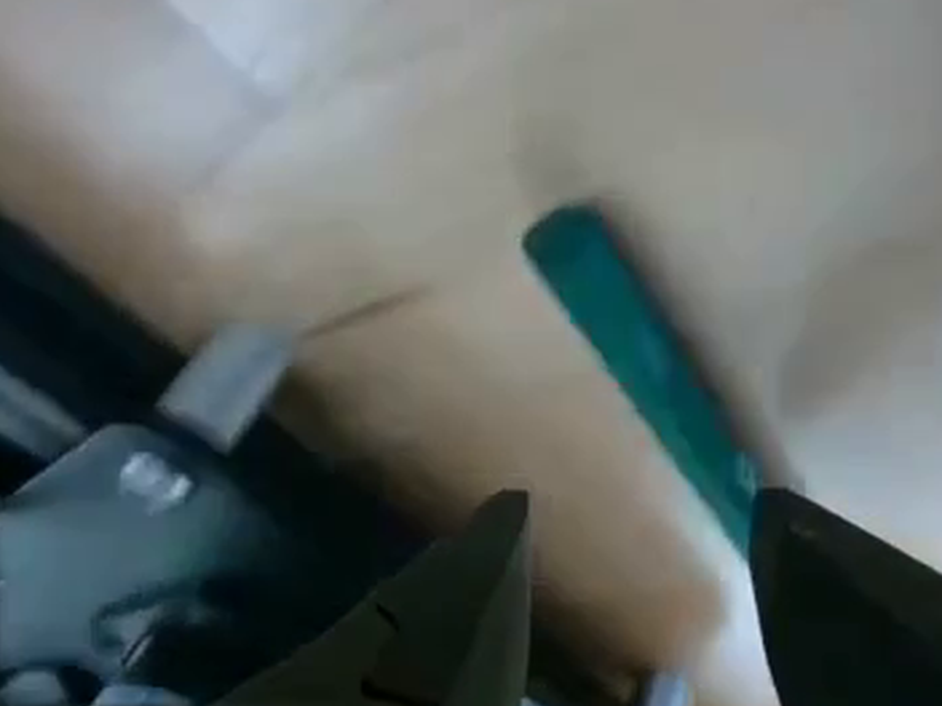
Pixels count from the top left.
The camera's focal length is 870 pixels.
From the camera's view, which side of the metal frame rail at column 97, row 512 should you push, right or left, to slide it away from the teal stick at column 630, row 378?
1) right 2) left
1) right
Seen from the wrist camera, should the robot steer its gripper left or right to approach the metal frame rail at column 97, row 512?
1) left 2) right
1) left
